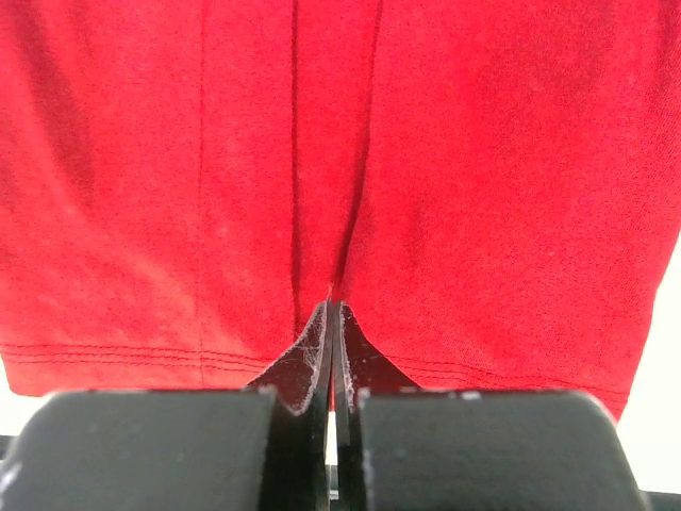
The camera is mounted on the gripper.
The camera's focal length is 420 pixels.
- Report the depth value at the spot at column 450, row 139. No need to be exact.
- 0.14 metres
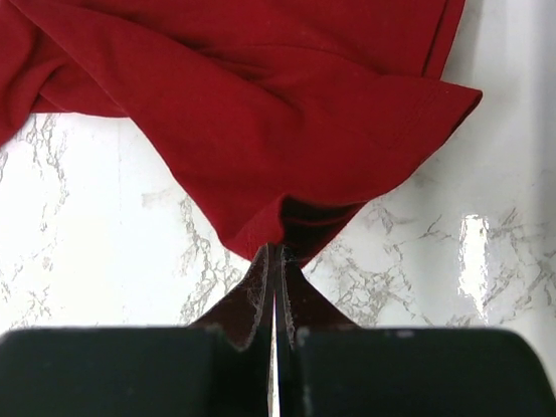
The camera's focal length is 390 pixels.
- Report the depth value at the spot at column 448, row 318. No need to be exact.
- 0.21 metres
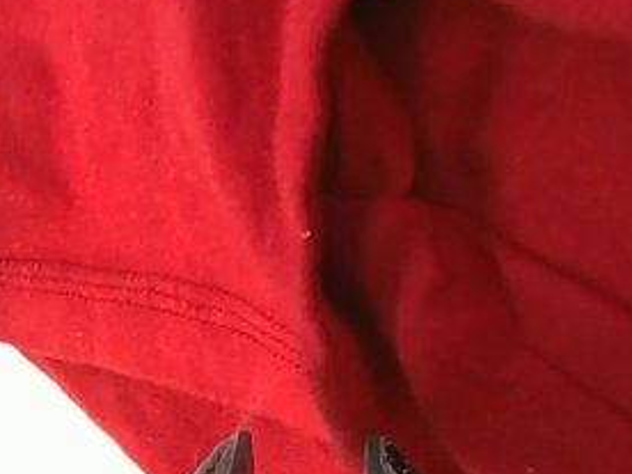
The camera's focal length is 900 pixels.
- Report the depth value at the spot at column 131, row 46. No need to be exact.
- 0.18 metres
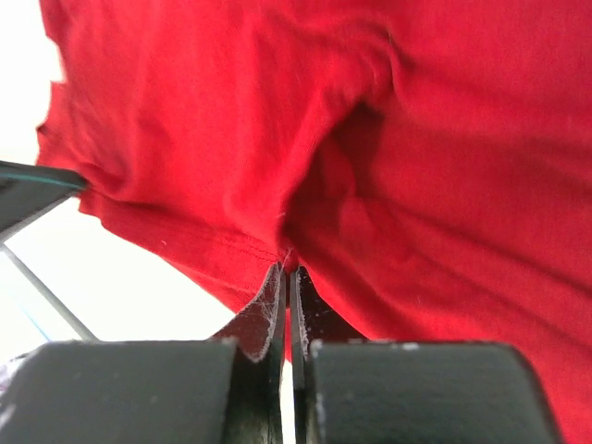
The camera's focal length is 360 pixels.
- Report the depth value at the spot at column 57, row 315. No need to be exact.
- 0.42 metres
